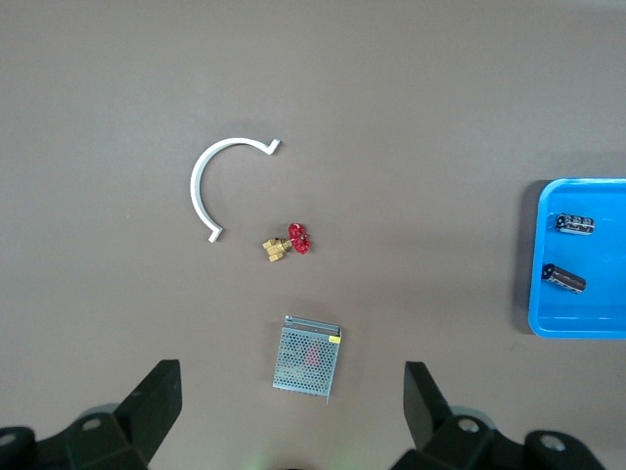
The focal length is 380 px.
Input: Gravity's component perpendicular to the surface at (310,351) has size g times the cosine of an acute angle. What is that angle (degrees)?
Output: 5°.
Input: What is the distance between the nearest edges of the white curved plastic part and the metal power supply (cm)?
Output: 17.7 cm.
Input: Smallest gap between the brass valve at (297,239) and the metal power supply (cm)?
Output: 10.3 cm.
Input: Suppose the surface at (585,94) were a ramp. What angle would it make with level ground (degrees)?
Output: 0°.
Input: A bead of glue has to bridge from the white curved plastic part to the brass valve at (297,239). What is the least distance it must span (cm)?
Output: 7.0 cm.
